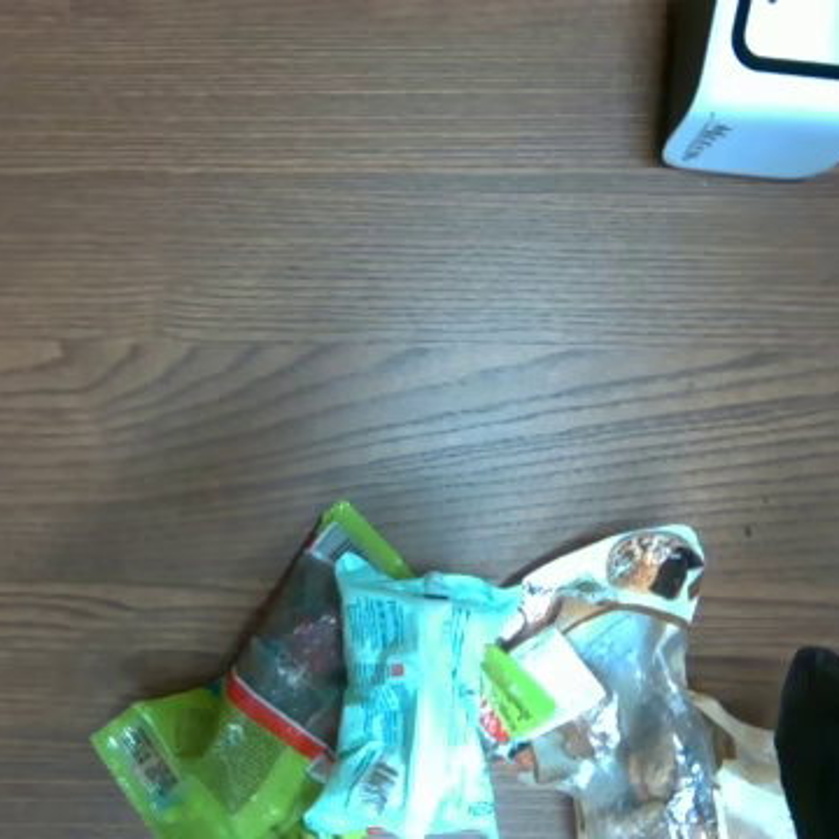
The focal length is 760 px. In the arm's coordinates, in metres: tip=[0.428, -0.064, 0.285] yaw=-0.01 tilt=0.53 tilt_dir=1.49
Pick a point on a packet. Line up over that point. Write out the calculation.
Packet: pixel (406, 791)
Spot straight below the gripper: (342, 529)
Offset right in the image ≈ 0.028 m
Offset up in the image ≈ -0.106 m
Image right, in the arm's axes = (cos(yaw), sin(yaw)) = (cos(-0.01), sin(-0.01)) = (1.000, -0.010)
Image up, in the arm's axes = (-sin(yaw), cos(yaw)) = (0.010, 1.000)
Move = offset right × image right + offset up × image up = 0.028 × (1.000, -0.010) + (-0.106) × (0.010, 1.000) = (0.027, -0.106) m
New position = tip + move = (0.428, -0.064) + (0.027, -0.106) = (0.455, -0.170) m
Length of the move = √(0.027² + (-0.106)²) = 0.109 m
Lined up before the move (within 0.02 m)? 0.109 ≥ 0.02, so no
